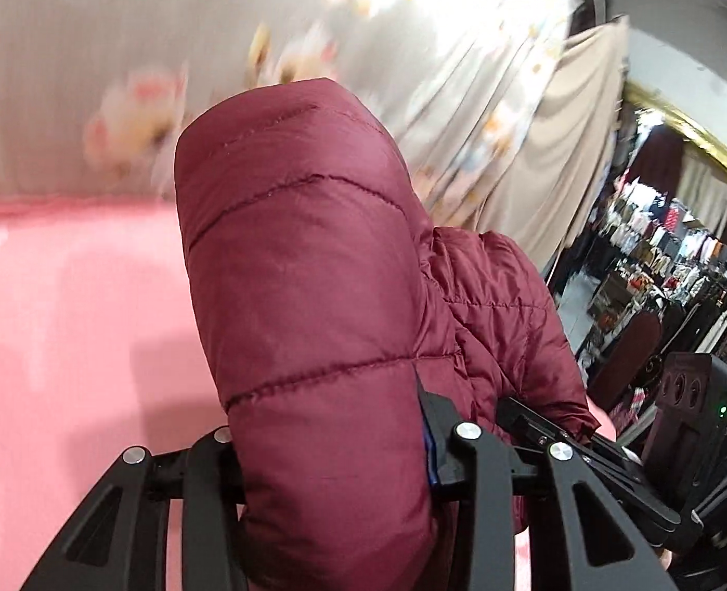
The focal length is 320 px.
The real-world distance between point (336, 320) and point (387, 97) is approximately 75 cm.
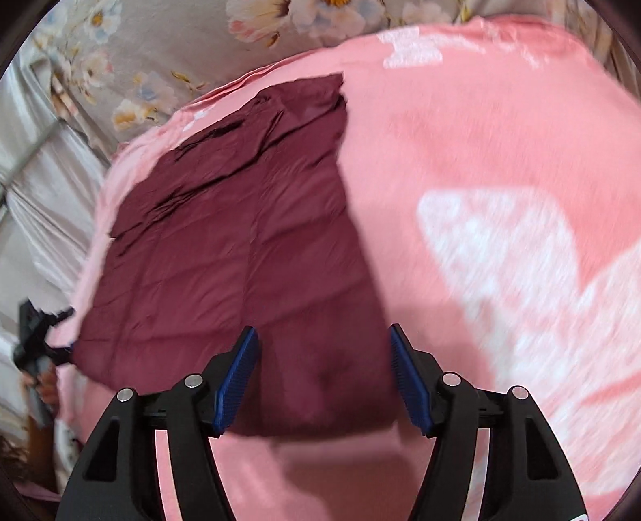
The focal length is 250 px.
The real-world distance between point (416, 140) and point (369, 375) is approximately 19 cm.
